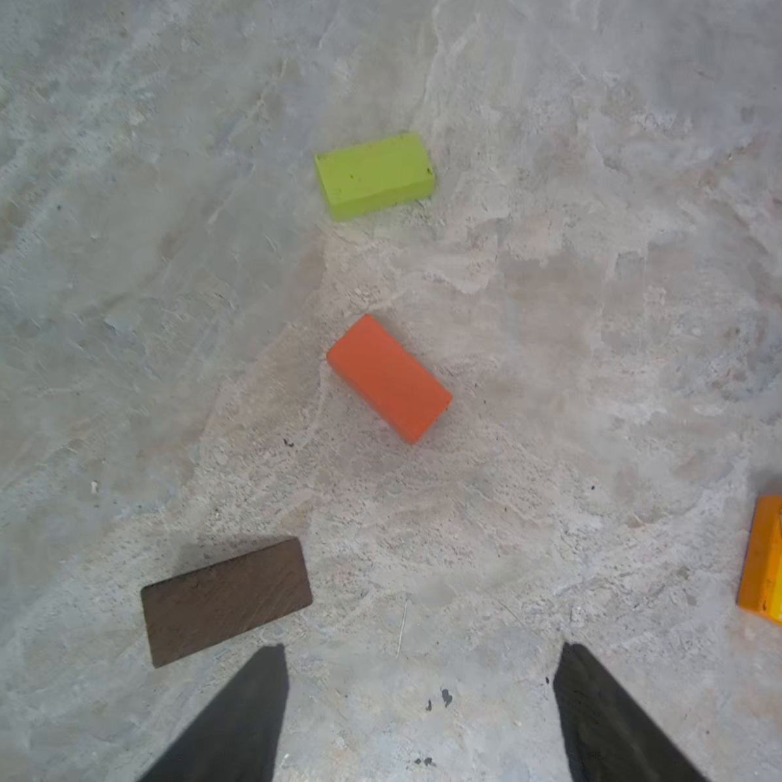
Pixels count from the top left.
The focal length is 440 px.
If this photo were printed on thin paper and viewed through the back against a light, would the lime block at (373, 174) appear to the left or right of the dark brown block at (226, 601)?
Left.
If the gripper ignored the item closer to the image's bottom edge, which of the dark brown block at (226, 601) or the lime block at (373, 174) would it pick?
The lime block.
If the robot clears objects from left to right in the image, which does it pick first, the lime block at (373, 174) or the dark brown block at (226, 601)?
The dark brown block.
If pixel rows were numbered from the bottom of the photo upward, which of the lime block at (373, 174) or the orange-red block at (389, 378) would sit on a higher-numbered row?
The lime block.
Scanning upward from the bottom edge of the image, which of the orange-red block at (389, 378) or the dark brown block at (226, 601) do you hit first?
The dark brown block.
